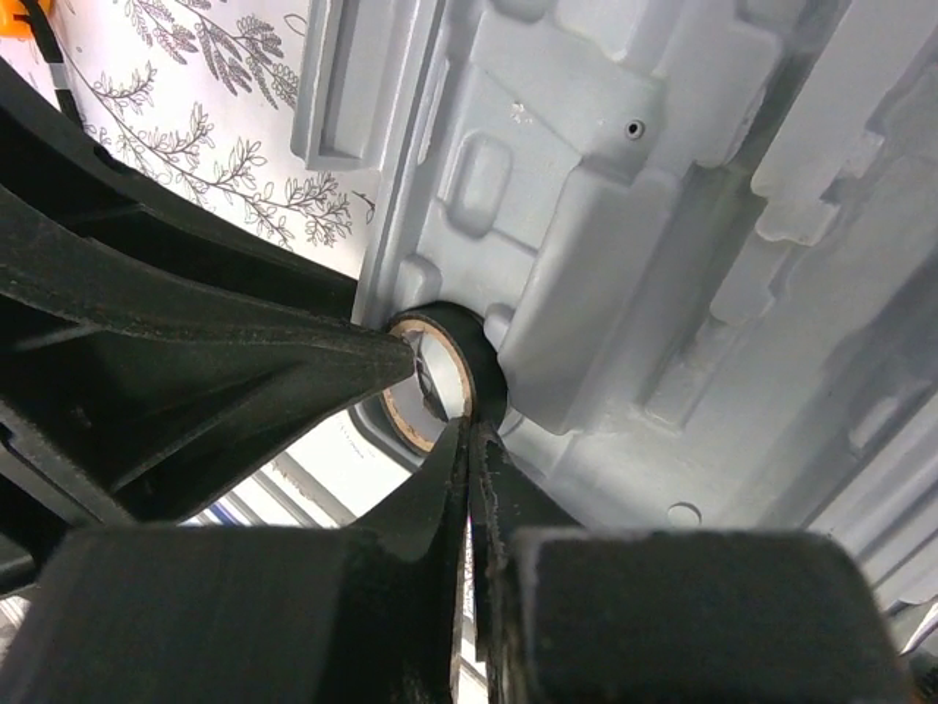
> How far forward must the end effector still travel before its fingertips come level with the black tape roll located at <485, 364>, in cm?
About 1 cm
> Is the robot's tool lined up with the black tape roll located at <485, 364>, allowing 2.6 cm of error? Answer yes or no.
Yes
